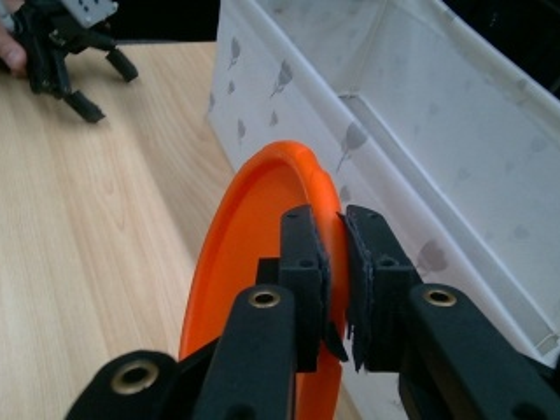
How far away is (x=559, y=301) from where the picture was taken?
0.415m

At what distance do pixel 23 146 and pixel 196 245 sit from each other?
0.727ft

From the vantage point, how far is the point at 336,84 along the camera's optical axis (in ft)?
1.945

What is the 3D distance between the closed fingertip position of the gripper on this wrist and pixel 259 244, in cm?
10.3

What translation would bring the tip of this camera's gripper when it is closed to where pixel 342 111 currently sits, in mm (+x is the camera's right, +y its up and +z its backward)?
(29, 77, -148)

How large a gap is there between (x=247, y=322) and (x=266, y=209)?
0.144m

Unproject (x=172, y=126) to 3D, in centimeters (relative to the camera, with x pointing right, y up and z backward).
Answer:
(-13.6, 10.5, -48.8)

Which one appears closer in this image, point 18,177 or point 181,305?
point 181,305

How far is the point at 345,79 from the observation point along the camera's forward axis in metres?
0.592

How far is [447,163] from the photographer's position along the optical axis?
1.675ft

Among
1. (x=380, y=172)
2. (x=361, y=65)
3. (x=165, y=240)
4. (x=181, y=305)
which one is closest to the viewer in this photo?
(x=380, y=172)

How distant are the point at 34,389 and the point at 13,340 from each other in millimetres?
45

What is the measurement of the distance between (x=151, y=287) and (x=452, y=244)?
267 millimetres

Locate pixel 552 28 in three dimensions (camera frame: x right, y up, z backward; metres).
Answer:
(0.703, 0.468, -0.942)

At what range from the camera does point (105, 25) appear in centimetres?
47.2

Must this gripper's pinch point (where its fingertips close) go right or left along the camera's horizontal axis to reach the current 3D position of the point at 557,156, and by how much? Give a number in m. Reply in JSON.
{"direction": "right", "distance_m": 0.283}

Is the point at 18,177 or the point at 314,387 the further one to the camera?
the point at 18,177

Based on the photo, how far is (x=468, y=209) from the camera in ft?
1.633

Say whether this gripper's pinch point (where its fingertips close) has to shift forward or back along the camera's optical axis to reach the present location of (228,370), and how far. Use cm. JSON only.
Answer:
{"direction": "back", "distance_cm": 5.7}

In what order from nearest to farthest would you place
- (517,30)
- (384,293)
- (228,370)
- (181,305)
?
(228,370)
(384,293)
(181,305)
(517,30)

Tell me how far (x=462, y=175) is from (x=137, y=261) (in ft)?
1.347

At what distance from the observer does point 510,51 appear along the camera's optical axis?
1.703 metres

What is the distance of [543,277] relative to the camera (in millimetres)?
427

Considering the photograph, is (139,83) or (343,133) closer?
(343,133)

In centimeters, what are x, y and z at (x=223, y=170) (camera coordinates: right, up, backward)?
(-6.8, 4.8, -46.3)

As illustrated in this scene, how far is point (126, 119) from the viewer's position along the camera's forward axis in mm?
477

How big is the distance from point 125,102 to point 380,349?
499mm
